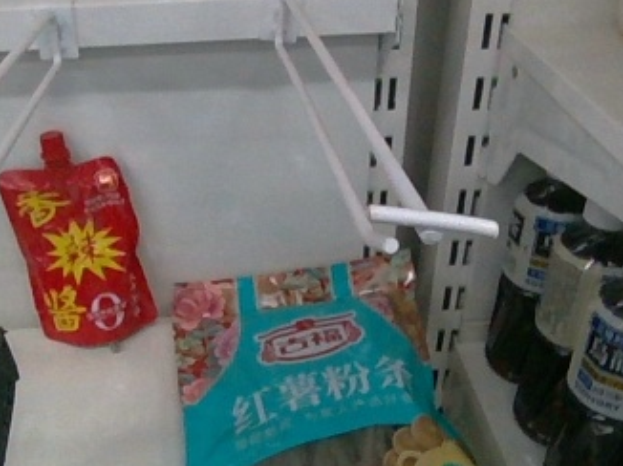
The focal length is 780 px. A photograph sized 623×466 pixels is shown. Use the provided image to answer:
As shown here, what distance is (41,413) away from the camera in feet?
1.809

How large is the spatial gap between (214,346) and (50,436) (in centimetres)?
13.3

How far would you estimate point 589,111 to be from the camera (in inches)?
17.53

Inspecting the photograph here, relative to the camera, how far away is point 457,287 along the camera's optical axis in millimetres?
696

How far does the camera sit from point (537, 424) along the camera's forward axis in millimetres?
608

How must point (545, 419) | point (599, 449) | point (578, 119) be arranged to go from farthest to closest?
1. point (545, 419)
2. point (599, 449)
3. point (578, 119)

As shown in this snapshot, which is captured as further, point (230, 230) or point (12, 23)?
point (230, 230)

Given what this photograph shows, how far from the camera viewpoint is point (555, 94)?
0.487 metres

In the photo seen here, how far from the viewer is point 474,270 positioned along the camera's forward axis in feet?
2.253

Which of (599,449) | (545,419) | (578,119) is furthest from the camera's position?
(545,419)

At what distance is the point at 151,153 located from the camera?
22.22 inches

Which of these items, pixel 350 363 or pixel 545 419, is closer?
pixel 350 363

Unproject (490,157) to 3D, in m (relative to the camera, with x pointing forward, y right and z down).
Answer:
(0.612, 0.138, -0.059)

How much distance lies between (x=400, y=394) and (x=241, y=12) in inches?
10.55

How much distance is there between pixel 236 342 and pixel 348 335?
0.086 m

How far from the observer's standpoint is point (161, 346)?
61.3 cm

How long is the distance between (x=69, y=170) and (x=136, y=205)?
6.0 centimetres

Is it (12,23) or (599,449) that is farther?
(599,449)

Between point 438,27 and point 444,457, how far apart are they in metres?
0.315

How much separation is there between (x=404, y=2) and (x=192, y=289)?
0.277 m

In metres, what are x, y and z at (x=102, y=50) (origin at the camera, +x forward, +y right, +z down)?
(0.511, -0.142, -0.124)

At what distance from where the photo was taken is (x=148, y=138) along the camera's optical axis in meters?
0.556

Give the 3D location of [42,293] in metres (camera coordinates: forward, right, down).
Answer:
(0.589, -0.209, 0.047)
